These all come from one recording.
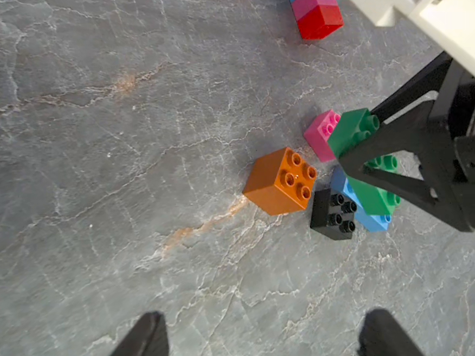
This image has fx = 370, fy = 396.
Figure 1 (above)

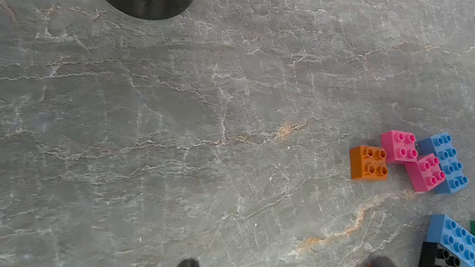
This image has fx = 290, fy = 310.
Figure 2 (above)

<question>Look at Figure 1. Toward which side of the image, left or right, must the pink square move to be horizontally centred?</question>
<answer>left</answer>
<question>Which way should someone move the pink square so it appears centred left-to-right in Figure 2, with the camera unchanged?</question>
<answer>left</answer>
